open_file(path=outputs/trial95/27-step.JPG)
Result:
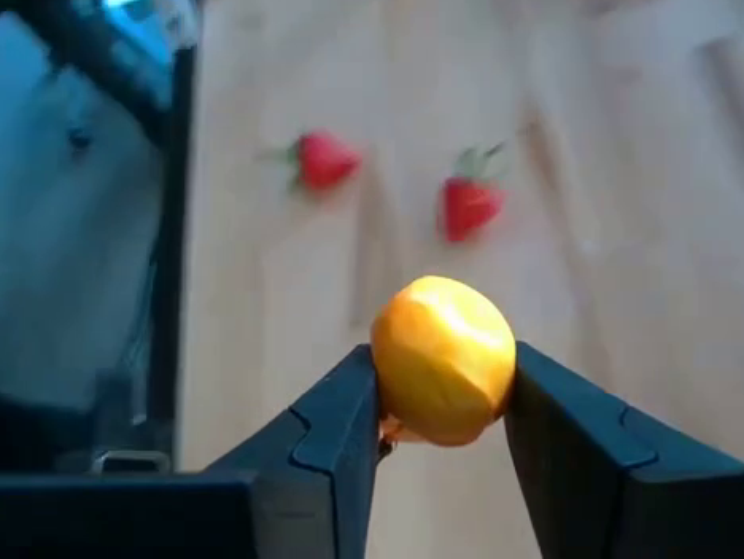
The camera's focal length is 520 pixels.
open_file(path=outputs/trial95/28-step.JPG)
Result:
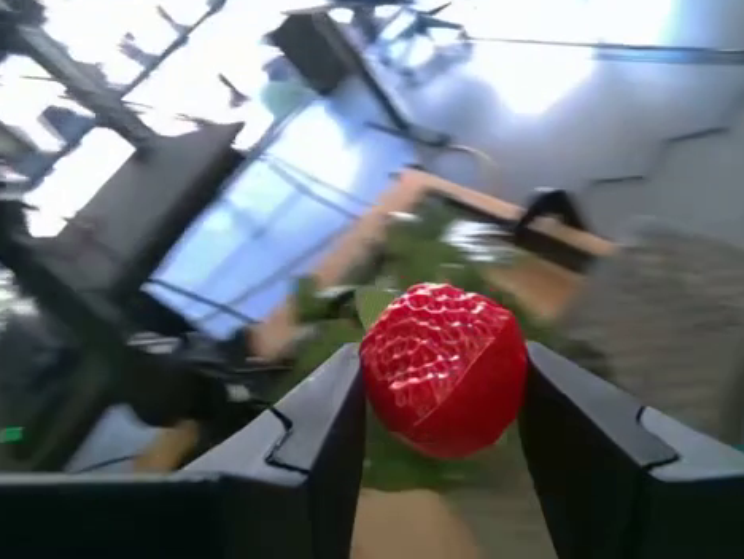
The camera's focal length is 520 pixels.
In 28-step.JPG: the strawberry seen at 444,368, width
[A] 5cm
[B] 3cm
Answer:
B
